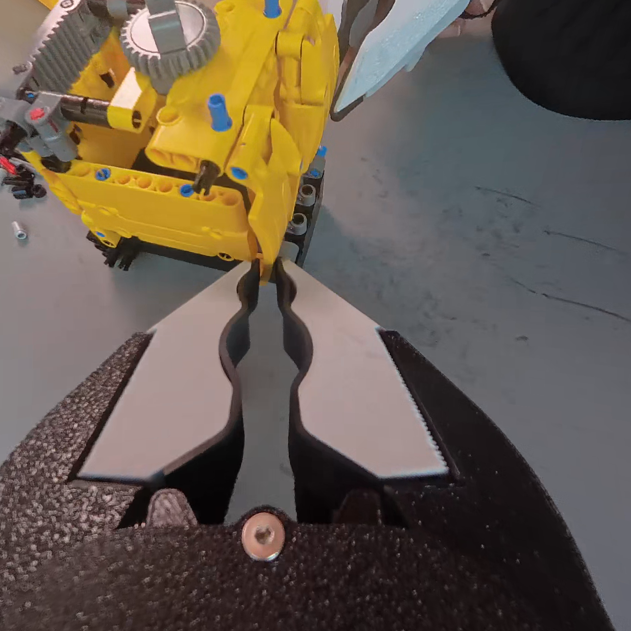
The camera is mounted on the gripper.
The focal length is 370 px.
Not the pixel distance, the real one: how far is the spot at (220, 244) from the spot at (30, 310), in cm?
roughly 12.4 cm
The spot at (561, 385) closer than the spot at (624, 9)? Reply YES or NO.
YES
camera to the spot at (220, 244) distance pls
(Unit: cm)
roughly 13.1 cm
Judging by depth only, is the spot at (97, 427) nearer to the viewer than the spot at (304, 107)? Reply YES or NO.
YES
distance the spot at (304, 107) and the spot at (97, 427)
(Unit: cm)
roughly 11.7 cm
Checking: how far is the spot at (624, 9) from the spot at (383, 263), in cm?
roughly 22.5 cm
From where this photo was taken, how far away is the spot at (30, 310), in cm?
roughly 17.6 cm
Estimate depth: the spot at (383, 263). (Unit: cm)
roughly 19.6 cm
